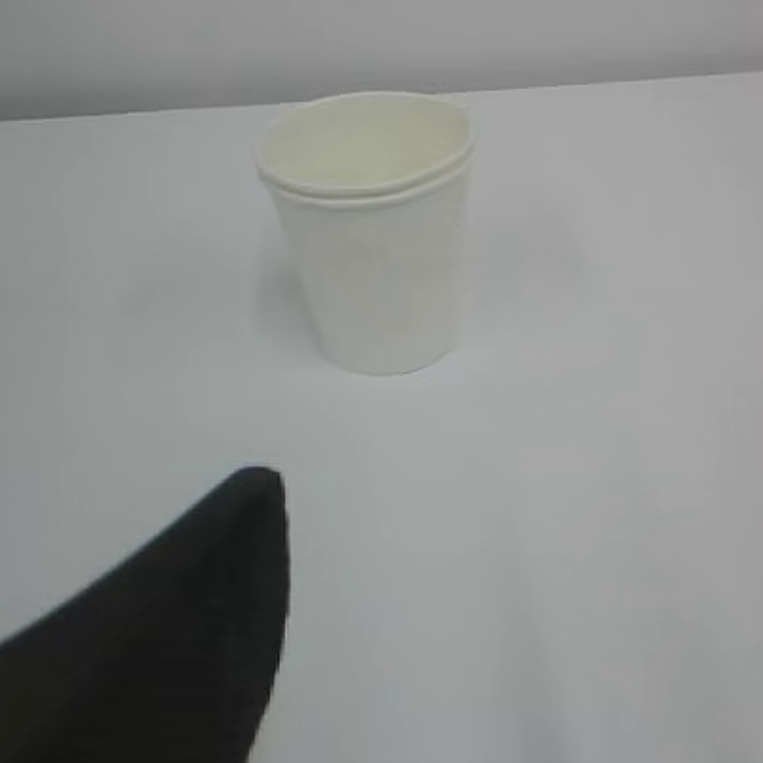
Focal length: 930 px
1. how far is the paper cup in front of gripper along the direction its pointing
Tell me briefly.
Still 23.9 centimetres.
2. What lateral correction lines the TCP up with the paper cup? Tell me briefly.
6.3 centimetres left, approximately.
